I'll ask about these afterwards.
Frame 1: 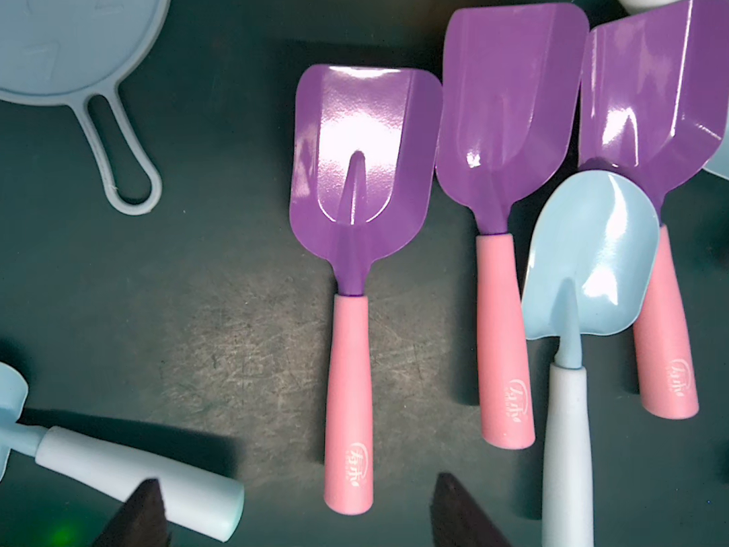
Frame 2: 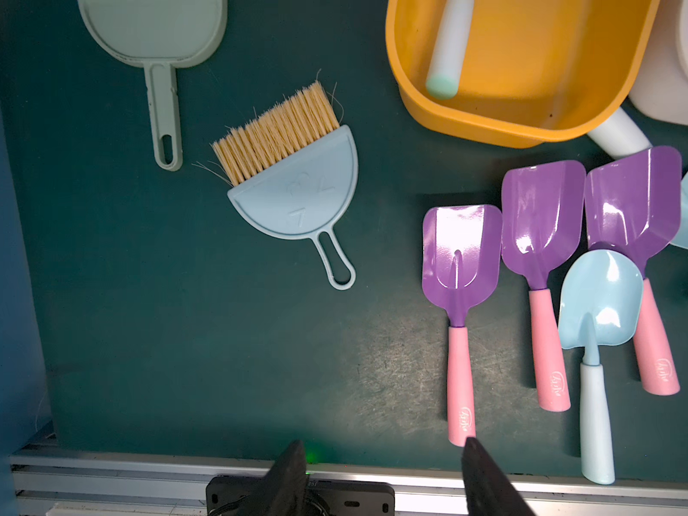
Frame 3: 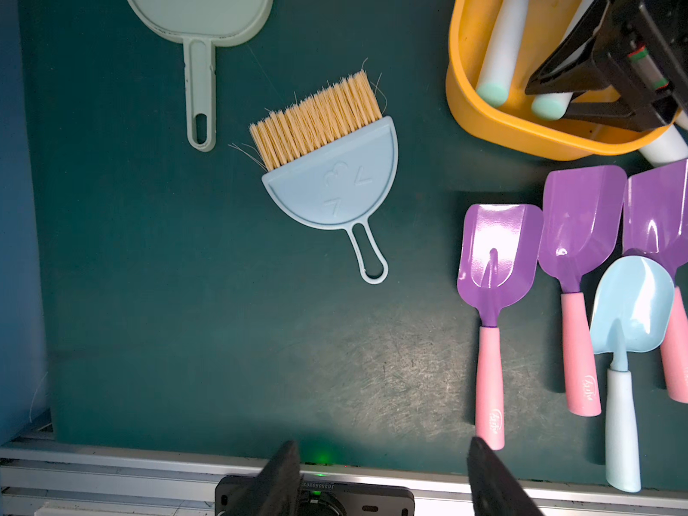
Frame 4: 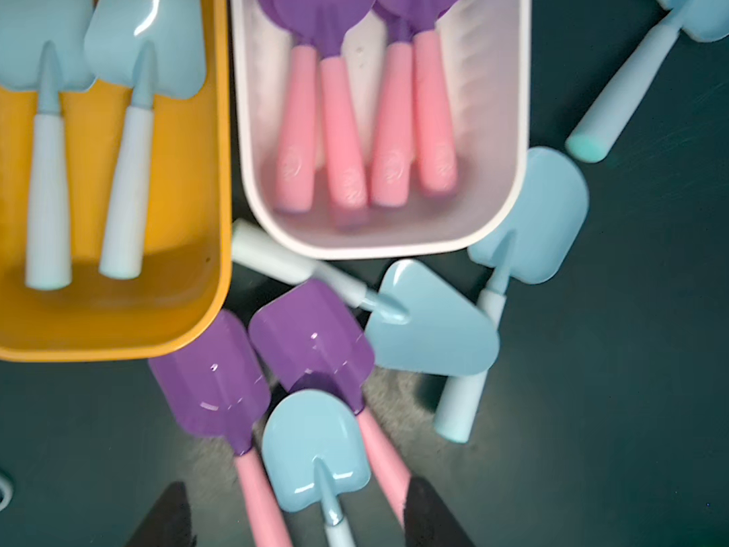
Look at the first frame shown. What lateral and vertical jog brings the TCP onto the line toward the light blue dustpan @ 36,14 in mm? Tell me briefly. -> 112 mm left and 73 mm up.
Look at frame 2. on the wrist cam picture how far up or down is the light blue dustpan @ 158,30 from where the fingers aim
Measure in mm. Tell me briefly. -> Around 148 mm up, I think.
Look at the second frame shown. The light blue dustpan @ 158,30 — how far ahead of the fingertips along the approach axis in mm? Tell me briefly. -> I'd say 234 mm.
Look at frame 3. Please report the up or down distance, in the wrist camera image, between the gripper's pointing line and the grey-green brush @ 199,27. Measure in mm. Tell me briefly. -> That's 149 mm up, gripper frame.
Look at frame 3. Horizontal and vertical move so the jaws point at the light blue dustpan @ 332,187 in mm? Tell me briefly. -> Shift it 45 mm left and 37 mm up.
